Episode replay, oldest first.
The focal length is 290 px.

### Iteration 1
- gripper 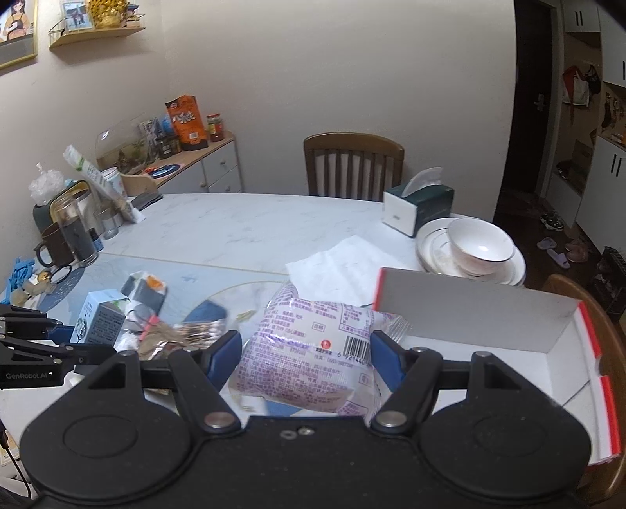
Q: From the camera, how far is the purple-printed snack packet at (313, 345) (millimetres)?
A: about 132 millimetres
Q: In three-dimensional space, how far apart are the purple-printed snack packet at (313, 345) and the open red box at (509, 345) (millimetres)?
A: about 343 millimetres
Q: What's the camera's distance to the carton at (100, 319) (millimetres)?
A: about 192 millimetres
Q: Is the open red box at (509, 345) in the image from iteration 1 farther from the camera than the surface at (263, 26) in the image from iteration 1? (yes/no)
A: no

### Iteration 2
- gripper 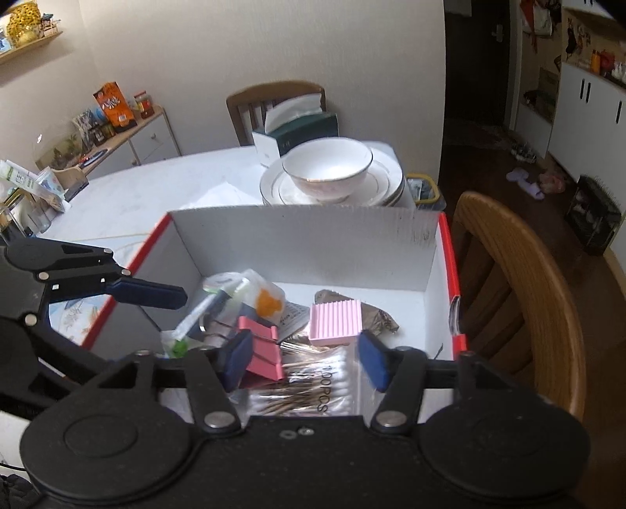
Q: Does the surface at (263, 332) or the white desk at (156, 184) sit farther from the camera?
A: the white desk at (156, 184)
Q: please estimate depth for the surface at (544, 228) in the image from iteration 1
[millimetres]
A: about 1885 millimetres
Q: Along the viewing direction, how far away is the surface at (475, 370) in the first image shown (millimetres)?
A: about 74 millimetres
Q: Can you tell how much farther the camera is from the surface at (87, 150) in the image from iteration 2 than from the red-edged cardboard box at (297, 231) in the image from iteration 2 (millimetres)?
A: about 693 millimetres
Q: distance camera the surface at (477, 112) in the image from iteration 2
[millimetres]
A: about 2191 millimetres
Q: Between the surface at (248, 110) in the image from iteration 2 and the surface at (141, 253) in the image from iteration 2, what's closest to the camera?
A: the surface at (141, 253) in the image from iteration 2
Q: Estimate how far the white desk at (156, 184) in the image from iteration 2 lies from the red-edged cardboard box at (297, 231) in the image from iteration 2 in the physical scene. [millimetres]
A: about 497 millimetres
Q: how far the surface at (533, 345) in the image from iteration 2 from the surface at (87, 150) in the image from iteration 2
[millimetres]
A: about 1588 millimetres
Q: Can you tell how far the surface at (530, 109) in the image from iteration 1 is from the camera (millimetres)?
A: about 1860 millimetres
